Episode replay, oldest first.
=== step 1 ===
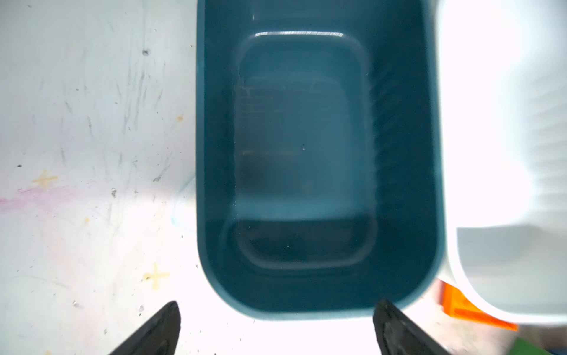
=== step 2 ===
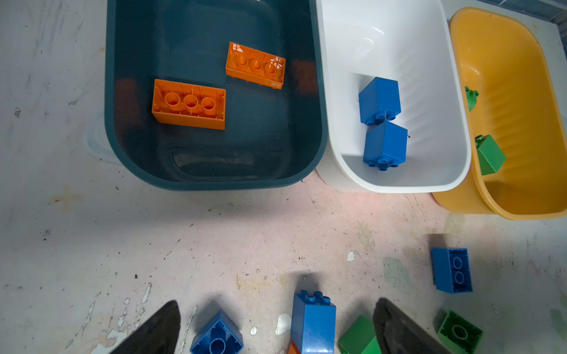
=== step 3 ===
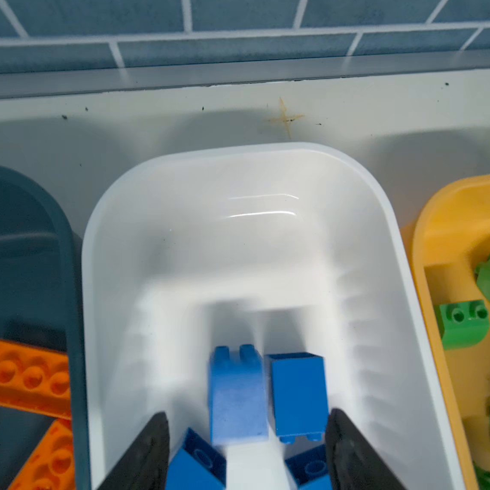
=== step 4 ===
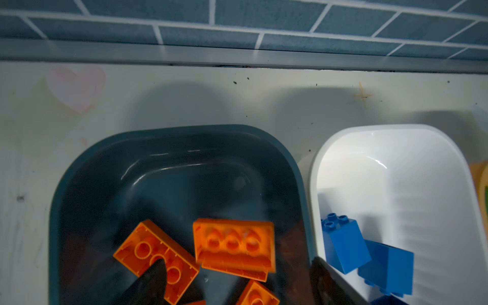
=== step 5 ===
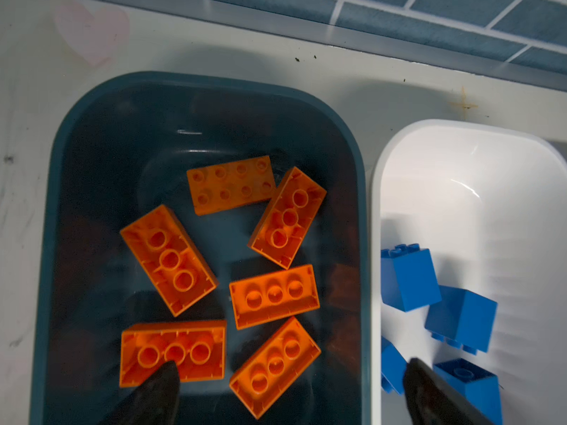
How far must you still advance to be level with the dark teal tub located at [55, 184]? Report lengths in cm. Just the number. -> 5.0
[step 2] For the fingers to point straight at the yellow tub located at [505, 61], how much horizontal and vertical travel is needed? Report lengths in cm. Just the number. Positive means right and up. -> (+33.3, +11.6)
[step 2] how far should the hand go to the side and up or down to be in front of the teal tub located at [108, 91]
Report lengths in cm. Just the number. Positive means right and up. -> (-11.2, +8.3)
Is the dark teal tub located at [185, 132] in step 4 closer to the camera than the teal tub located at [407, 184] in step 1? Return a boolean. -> True
